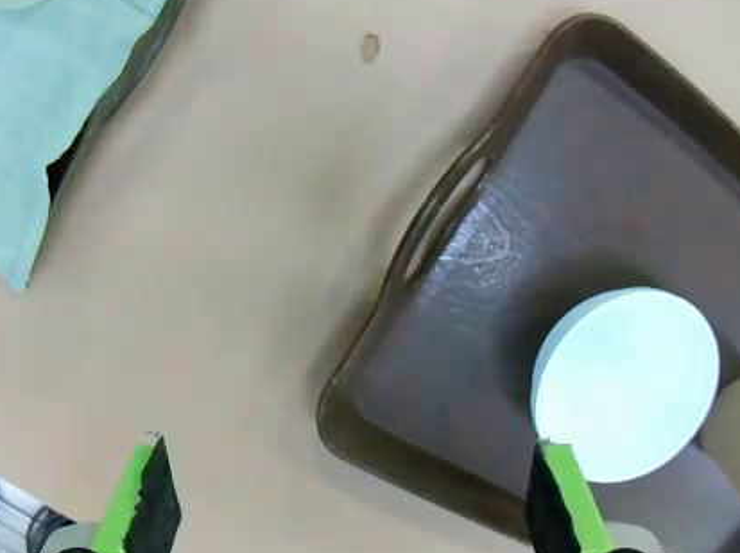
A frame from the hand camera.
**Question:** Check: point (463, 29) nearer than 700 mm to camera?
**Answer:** Yes.

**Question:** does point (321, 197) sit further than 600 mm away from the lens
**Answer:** No.

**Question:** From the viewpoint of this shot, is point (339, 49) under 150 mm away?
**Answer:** No.

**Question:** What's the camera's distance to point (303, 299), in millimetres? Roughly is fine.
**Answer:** 365

